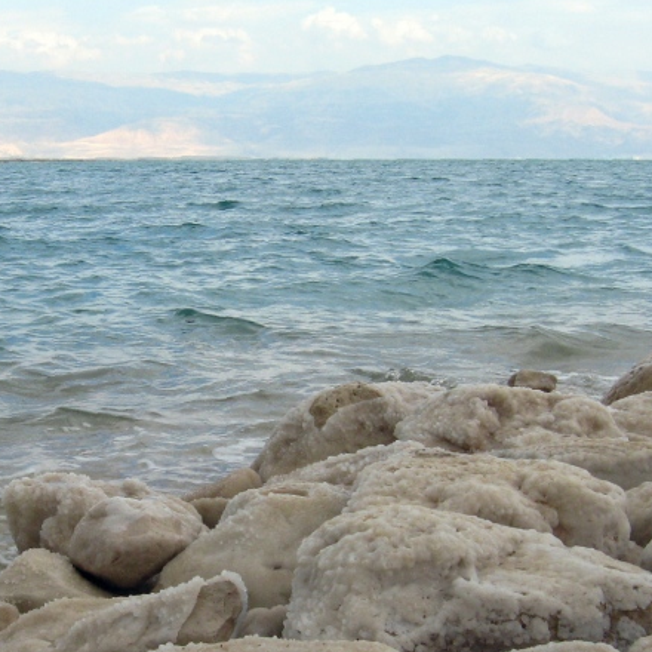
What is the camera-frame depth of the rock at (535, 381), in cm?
686.3
